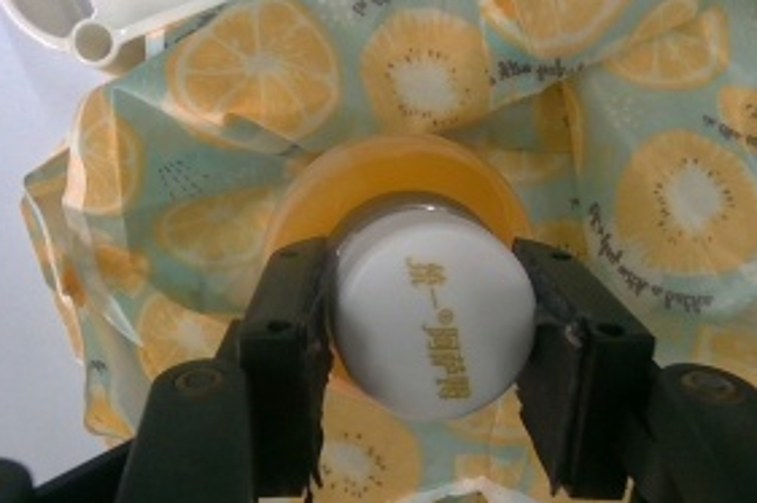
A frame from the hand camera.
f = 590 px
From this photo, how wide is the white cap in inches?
1.2 inches.

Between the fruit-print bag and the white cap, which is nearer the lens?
The white cap.

